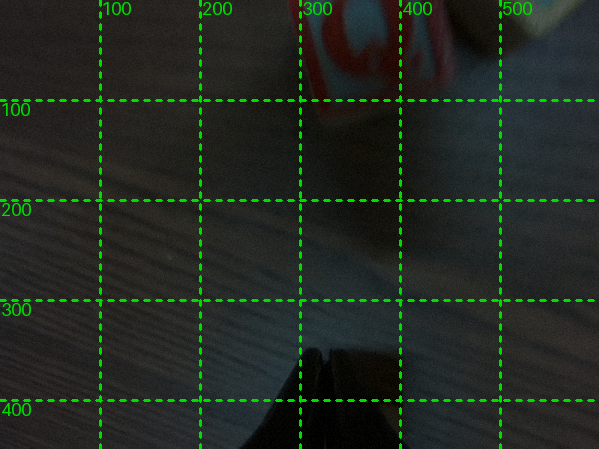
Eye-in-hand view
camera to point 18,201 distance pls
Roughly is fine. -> Close to 15 cm.
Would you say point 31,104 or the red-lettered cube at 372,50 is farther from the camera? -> Point 31,104 is deeper.
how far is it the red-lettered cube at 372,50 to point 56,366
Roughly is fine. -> roughly 16 cm
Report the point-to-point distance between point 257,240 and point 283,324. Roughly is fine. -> Best guess: 3 cm.
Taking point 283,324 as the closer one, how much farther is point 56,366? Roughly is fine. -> Around 3 cm, I think.
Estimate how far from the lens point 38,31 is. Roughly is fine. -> Point 38,31 sits about 13 cm away.
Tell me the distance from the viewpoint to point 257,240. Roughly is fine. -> Estimated at 13 cm.
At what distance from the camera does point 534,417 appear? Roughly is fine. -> Looks like 12 cm.
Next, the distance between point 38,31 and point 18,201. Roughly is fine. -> Just about 6 cm.
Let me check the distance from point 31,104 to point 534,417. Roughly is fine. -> Approximately 19 cm.
